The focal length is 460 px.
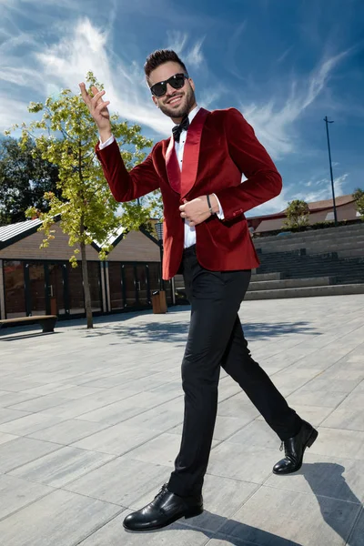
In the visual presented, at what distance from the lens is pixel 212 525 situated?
2176 millimetres

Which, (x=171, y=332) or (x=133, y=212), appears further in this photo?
(x=133, y=212)

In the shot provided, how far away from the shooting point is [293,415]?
8.64 feet

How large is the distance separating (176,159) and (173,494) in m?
1.64

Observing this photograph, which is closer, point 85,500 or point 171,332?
point 85,500

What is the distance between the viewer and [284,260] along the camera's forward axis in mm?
30781

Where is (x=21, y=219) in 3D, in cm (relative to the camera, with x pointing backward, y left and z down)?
(-4578, 1591, -527)

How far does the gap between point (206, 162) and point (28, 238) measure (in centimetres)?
1771

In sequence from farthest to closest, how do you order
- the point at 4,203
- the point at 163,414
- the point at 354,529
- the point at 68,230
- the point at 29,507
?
the point at 4,203
the point at 68,230
the point at 163,414
the point at 29,507
the point at 354,529

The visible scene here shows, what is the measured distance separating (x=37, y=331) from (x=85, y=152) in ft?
20.2

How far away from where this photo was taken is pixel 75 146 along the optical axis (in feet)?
49.8

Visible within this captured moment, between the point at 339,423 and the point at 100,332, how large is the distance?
1043cm

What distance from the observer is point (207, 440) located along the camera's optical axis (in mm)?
2182

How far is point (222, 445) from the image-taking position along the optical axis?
10.7ft

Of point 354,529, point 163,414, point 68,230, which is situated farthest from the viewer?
point 68,230

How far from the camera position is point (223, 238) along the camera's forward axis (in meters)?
2.25

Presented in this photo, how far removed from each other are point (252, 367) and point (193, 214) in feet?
3.18

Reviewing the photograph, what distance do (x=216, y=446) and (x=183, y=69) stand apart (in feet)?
8.00

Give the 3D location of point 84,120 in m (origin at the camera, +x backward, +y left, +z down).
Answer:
(-15.17, 3.21, -5.00)

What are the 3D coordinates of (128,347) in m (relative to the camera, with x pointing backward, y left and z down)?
(-9.50, 1.09, 1.52)

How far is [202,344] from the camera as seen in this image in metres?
2.20

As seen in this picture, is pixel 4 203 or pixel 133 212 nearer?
pixel 133 212

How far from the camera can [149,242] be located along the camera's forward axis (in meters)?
25.2
